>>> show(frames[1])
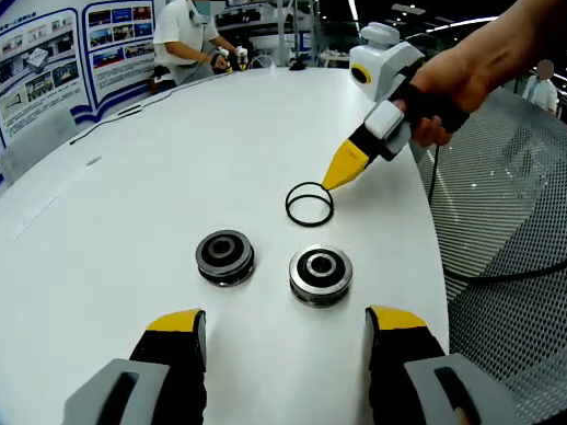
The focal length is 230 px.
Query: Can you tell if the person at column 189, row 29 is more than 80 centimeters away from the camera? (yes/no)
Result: yes
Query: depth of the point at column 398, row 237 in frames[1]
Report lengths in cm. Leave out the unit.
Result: 18.4
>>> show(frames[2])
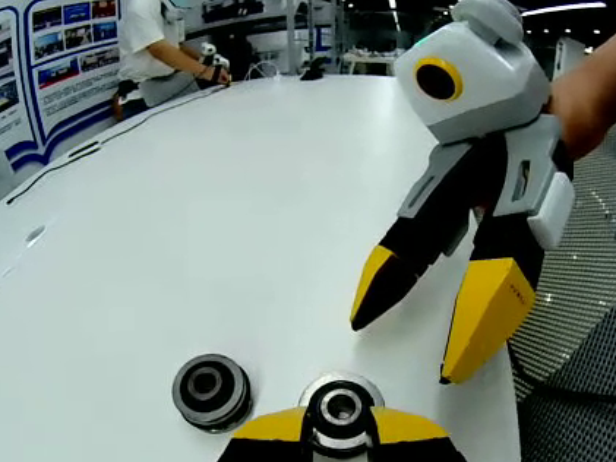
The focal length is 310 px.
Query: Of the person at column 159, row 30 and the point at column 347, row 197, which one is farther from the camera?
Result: person at column 159, row 30
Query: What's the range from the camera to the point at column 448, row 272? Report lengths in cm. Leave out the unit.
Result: 22.3
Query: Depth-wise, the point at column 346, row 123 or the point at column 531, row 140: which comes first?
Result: point at column 531, row 140
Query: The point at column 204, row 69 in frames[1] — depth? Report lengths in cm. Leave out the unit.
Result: 139.6
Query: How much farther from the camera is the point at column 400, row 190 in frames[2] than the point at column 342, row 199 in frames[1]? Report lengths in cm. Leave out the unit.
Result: 11.2
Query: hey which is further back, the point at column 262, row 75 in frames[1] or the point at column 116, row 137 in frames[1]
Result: point at column 262, row 75 in frames[1]
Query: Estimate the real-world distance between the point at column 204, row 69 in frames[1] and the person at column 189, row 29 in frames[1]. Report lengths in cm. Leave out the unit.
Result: 35.8
